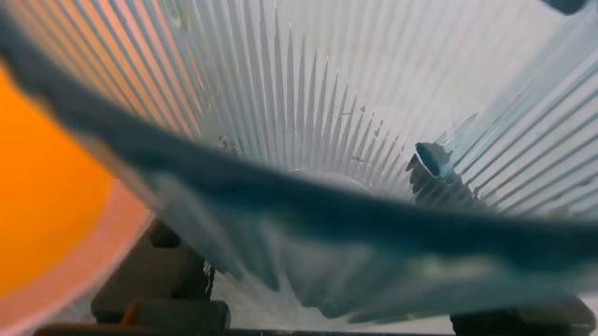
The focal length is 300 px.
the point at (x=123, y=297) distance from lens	65 millimetres
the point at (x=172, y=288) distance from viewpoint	68 millimetres
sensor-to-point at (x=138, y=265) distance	72 millimetres
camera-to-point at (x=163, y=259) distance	75 millimetres
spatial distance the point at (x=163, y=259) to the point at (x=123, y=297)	12 millimetres
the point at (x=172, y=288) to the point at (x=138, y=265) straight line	12 millimetres
